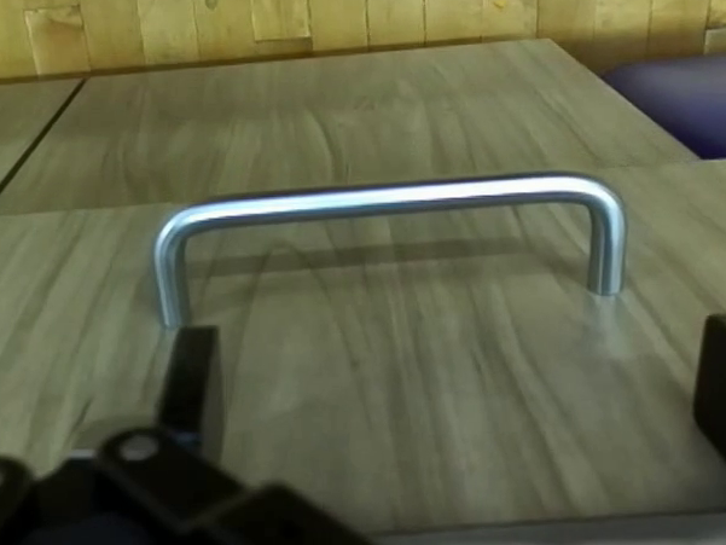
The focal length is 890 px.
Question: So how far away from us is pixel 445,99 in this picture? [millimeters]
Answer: 692 mm.

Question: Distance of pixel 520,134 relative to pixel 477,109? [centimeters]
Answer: They're about 6.4 cm apart.

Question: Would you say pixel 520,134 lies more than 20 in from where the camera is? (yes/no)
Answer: yes

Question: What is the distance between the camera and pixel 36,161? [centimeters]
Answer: Roughly 59.4 cm from the viewpoint.

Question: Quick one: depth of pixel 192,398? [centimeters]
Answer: Somewhere near 12.9 cm.

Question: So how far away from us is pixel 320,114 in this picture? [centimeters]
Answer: Roughly 66.8 cm.

